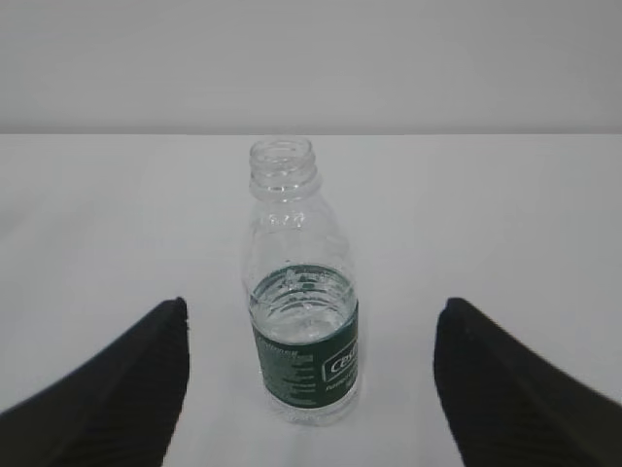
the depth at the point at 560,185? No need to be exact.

0.46m from the camera.

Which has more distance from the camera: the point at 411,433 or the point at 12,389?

The point at 12,389 is the farther one.

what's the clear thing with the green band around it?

It's a clear plastic bottle with a green label.

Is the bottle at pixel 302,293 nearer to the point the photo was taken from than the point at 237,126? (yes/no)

yes

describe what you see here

An uncapped clear plastic bottle with a green label stands upright on a plain white surface, with two dark gripper fingers at the bottom corners.

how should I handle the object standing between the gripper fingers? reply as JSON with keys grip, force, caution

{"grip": "close the fingers on both sides of the body around the label, keeping it upright", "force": "light", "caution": "thin plastic can crush, and the top is open so don't tip it"}

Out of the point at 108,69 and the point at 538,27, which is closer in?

The point at 538,27, it seems.

